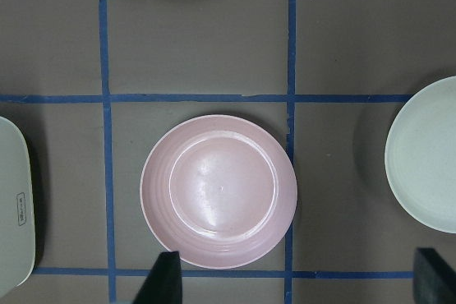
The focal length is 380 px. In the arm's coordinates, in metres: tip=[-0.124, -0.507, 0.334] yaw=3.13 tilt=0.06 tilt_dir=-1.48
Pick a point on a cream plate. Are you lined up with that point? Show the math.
Cream plate: pixel (455, 148)
Going straight down, the gripper lands at: (278, 152)
Error right in the image ≈ 0.231 m
Error up in the image ≈ 0.000 m
Image right, in the arm's axes = (cos(yaw), sin(yaw)) = (cos(3.13), sin(3.13)) = (-1.000, 0.012)
Image up, in the arm's axes = (-sin(yaw), cos(yaw)) = (-0.012, -1.000)
Move = error right * image right + error up * image up = 0.231 * (-1.000, 0.012) + 0.000 * (-0.012, -1.000) = (-0.231, 0.003) m
Target = tip + move = (-0.124, -0.507) + (-0.231, 0.003) = (-0.355, -0.504) m
Length of the move = sqrt((-0.231)^2 + 0.003^2) = 0.231 m
Lined up (within 0.02 m)? 0.231 >= 0.02, so no
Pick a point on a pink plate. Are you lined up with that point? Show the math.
Pink plate: pixel (219, 190)
Going straight down, the gripper lands at: (278, 152)
Error right in the image ≈ -0.080 m
Error up in the image ≈ -0.052 m
Image right, in the arm's axes = (cos(yaw), sin(yaw)) = (cos(3.13), sin(3.13)) = (-1.000, 0.012)
Image up, in the arm's axes = (-sin(yaw), cos(yaw)) = (-0.012, -1.000)
Move = error right * image right + error up * image up = -0.080 * (-1.000, 0.012) + (-0.052) * (-0.012, -1.000) = (0.081, 0.051) m
Target = tip + move = (-0.124, -0.507) + (0.081, 0.051) = (-0.043, -0.456) m
Length of the move = sqrt(0.081^2 + 0.051^2) = 0.096 m
Lined up (within 0.02 m)? 0.096 >= 0.02, so no
